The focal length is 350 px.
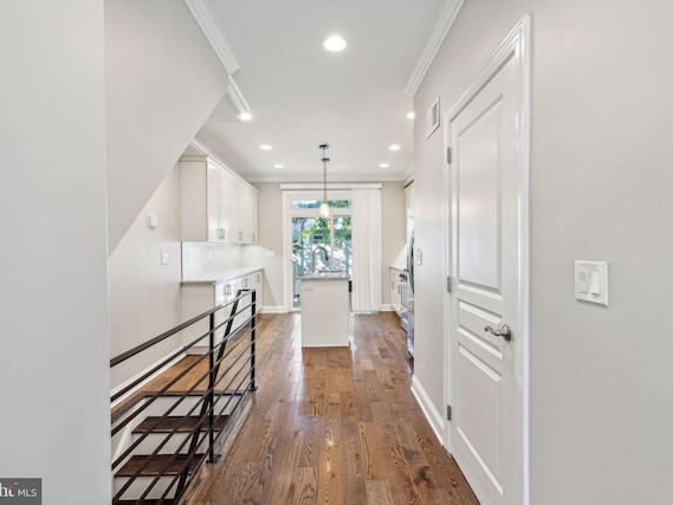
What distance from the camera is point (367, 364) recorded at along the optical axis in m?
3.82

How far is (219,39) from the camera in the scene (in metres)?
2.34

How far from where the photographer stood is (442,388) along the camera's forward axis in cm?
228

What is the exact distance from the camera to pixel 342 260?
7.14 metres

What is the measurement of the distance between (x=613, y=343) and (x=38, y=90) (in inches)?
53.8

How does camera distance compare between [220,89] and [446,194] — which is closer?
[446,194]

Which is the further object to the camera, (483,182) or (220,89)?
(220,89)

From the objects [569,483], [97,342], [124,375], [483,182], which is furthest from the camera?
[124,375]

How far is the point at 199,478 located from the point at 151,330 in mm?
2036

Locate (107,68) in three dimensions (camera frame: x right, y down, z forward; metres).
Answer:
(-0.89, -0.72, 1.35)

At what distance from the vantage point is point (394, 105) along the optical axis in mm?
3534

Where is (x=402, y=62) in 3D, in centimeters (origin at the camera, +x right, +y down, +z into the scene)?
(52, -149, 271)

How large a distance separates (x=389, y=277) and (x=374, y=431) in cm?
474

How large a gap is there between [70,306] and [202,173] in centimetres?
402

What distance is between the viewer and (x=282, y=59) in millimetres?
2664

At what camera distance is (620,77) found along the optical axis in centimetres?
88

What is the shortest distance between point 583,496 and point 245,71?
10.5ft

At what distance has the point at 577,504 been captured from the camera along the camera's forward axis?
1046 mm

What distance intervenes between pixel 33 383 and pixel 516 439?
4.96ft

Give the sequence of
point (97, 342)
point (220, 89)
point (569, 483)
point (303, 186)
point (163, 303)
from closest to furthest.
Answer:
point (97, 342), point (569, 483), point (220, 89), point (163, 303), point (303, 186)

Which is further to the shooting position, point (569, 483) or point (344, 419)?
point (344, 419)

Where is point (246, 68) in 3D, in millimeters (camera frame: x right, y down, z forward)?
(-717, -1474, 2773)

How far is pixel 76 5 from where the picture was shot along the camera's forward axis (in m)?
0.68
